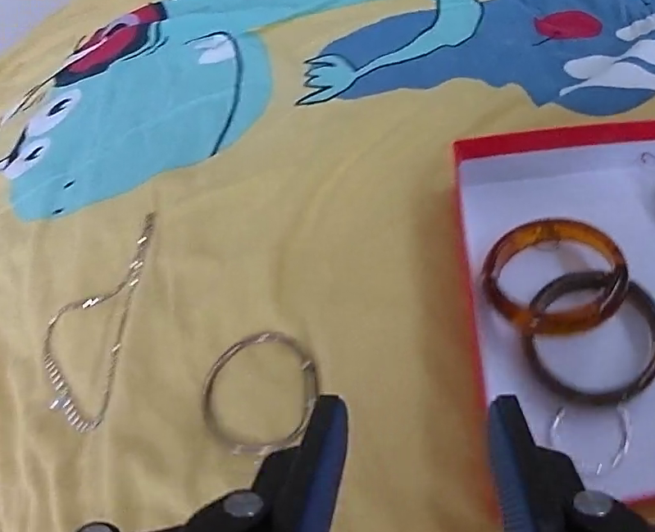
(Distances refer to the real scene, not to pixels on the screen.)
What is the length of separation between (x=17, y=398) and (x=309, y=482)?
33.1cm

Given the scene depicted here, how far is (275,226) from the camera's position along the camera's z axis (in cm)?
32.5

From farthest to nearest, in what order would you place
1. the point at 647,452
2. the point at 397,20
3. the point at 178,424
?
the point at 397,20 → the point at 178,424 → the point at 647,452

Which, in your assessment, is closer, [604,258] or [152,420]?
[604,258]

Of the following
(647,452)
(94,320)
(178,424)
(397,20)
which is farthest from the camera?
(397,20)

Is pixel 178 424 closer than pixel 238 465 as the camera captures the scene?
No

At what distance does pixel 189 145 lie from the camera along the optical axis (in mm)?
408

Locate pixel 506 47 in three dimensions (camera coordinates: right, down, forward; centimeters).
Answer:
(14.1, -18.3, 36.9)

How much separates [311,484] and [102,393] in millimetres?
259

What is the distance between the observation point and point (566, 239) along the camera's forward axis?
0.25 metres

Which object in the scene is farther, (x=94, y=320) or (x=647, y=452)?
(x=94, y=320)

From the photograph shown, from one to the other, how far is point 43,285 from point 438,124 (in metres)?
0.33

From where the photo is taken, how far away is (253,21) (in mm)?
520

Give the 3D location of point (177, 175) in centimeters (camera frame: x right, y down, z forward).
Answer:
(-12.2, -7.2, 38.8)

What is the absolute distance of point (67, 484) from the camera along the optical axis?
10.47 inches

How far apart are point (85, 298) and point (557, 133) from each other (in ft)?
1.11

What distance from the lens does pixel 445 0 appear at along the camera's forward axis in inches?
17.21

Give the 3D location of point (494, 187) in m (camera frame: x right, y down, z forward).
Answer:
(0.100, -0.048, 0.291)

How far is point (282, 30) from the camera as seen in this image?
0.48m

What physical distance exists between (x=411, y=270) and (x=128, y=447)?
0.20 meters

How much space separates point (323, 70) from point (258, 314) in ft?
0.77

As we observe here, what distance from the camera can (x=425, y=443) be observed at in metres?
0.22

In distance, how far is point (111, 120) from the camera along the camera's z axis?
0.49m
